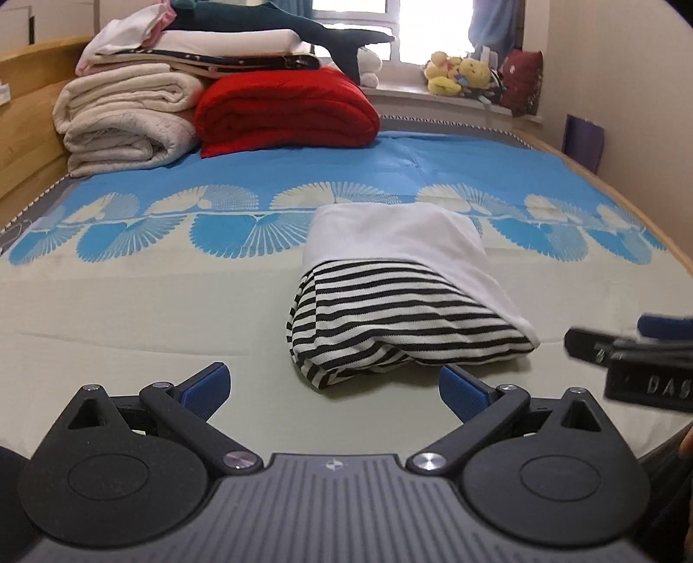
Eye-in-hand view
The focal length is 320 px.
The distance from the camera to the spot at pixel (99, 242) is 53.4 cm.
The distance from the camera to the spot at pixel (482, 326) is 31.1 cm.
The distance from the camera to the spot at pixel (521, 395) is 8.6 cm.
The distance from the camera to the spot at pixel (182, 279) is 45.6 cm.
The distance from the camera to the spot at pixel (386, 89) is 125.5 cm.
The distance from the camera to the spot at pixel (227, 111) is 81.0 cm.
